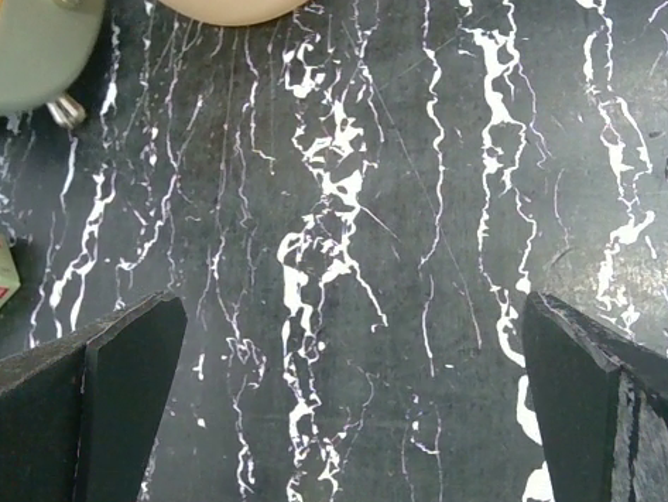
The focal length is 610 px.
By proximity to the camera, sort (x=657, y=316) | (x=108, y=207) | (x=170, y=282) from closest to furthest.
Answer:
(x=657, y=316) → (x=170, y=282) → (x=108, y=207)

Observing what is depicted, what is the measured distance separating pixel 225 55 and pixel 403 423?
29.1cm

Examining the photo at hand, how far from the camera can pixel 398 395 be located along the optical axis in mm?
333

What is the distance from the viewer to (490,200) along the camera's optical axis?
32.8 centimetres

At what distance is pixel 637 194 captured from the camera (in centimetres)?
29.0

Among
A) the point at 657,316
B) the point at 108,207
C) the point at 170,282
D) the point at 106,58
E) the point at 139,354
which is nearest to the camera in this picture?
the point at 139,354

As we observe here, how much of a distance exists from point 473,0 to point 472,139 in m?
0.088

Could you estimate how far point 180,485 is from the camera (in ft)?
1.295

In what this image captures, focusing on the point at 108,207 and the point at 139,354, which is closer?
the point at 139,354

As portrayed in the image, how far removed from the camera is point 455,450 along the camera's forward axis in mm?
311

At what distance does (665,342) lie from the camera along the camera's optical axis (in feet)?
0.890

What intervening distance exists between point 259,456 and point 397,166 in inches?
7.49

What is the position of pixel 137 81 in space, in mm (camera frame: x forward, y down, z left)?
(496, -135, 156)

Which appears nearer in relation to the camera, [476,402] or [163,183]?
[476,402]

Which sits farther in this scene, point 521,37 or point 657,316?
point 521,37

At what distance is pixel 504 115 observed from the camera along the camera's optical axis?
33.3cm

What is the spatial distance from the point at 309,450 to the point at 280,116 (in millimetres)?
214

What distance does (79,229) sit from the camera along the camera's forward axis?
0.494 metres

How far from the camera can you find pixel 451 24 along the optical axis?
361 mm

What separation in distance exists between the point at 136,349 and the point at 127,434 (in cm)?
1.6

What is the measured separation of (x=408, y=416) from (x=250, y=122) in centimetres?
22.5

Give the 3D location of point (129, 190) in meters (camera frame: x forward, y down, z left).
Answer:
(0.474, -0.046, 0.154)

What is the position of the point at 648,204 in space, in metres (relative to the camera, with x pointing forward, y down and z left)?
(0.286, -0.023, -0.153)
